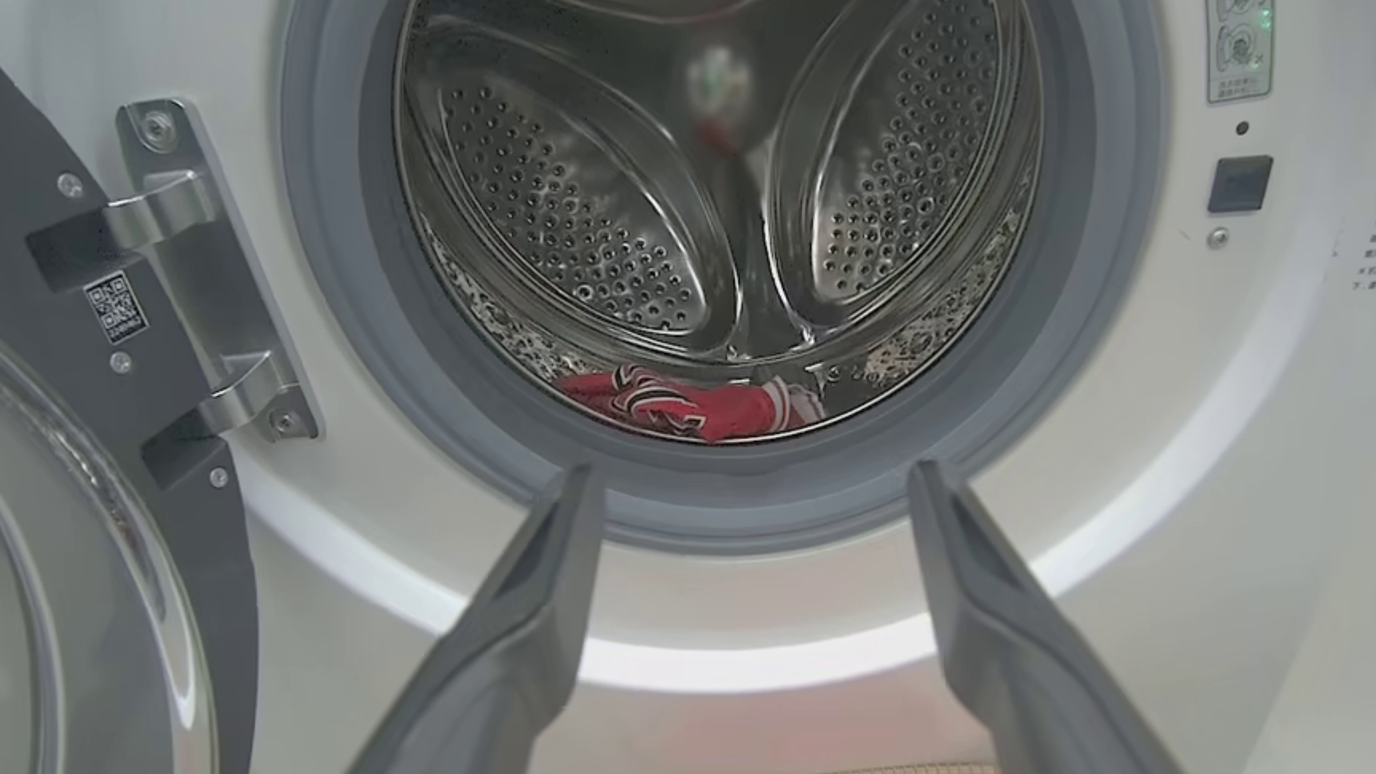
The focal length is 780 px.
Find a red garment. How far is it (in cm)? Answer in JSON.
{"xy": [638, 398], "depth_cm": 37.1}
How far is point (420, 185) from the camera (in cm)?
32.2
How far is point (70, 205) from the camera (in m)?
0.22
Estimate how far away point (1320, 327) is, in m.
0.30
